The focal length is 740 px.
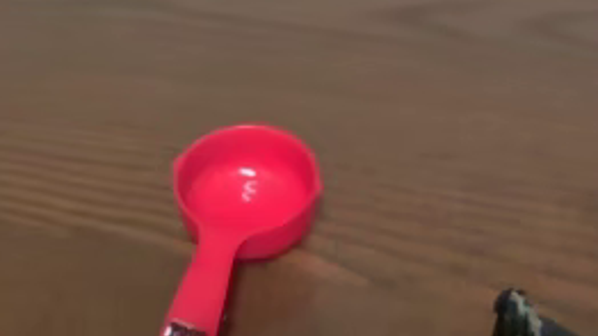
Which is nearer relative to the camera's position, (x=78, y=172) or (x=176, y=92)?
(x=78, y=172)

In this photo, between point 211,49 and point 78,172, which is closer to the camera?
point 78,172

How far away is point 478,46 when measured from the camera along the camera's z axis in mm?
490

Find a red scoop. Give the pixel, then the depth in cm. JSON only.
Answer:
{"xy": [211, 259], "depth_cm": 30.8}

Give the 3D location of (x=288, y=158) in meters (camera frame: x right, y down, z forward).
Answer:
(-0.006, -0.005, 0.351)

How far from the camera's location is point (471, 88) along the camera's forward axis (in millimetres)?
452

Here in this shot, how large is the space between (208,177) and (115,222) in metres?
0.050

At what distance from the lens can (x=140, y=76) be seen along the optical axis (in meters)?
0.452

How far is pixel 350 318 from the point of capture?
0.315 meters

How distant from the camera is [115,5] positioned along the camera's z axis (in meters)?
0.528

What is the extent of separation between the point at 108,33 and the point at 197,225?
0.232 metres

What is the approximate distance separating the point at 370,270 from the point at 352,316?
2.7cm

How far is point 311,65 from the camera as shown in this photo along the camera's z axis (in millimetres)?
469

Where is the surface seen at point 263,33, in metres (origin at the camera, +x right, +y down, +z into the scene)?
(-0.025, -0.091, 0.500)

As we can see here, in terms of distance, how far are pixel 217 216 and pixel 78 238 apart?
0.066m

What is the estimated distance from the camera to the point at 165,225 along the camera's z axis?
0.350 m

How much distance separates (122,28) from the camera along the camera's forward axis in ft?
1.640

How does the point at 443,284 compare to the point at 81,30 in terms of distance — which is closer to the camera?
the point at 443,284
